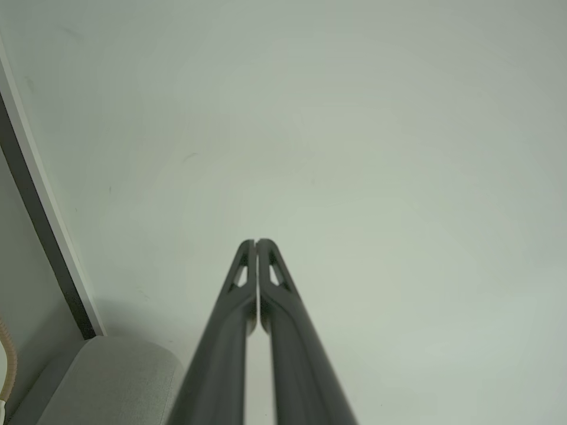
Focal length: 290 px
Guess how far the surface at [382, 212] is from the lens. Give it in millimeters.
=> 637 millimeters
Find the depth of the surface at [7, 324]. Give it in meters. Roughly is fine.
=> 0.50 meters
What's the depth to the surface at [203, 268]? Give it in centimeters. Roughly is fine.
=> 68 centimeters
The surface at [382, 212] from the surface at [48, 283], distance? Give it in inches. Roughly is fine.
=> 31 inches
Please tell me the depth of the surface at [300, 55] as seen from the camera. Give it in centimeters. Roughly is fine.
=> 48 centimeters
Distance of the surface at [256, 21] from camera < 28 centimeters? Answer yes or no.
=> no
